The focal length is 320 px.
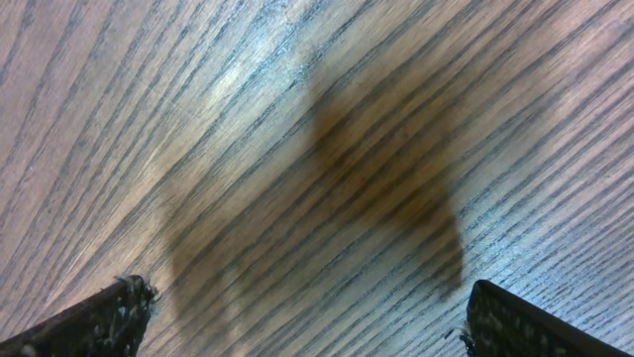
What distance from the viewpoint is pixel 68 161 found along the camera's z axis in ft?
0.350

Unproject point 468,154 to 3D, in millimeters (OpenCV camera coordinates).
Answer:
(44, -7, 92)

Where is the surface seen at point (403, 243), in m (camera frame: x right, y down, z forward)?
(0.028, 0.021, 0.102)

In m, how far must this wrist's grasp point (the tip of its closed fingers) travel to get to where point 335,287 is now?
0.016

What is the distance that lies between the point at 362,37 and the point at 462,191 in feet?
0.174

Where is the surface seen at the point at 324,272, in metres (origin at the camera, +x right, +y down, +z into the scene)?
(0.003, 0.032, 0.107)

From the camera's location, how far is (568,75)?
0.276 feet

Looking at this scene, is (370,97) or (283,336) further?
(283,336)

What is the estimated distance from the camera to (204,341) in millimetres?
121

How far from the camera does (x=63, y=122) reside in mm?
103

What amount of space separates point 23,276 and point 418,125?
0.505ft

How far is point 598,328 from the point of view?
102 mm

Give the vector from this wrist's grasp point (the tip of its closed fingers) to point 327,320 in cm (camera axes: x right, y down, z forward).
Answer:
(0.5, 1.6, 1.8)

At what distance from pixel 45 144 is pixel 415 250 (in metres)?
0.127

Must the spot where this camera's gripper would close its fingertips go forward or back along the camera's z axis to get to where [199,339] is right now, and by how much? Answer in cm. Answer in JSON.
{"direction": "forward", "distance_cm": 2.6}

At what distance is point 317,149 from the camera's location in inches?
3.80

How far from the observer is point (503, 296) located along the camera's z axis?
81 mm

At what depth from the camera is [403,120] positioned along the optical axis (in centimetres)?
9.2

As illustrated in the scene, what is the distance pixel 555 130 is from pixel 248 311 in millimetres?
113

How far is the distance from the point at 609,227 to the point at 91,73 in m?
0.162

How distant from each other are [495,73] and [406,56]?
24 mm

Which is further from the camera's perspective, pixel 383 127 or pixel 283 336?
pixel 283 336

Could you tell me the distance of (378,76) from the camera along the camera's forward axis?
8.9cm

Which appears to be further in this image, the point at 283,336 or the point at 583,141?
the point at 283,336

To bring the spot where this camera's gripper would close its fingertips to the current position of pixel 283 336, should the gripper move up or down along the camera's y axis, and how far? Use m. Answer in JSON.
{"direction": "down", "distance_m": 0.023}
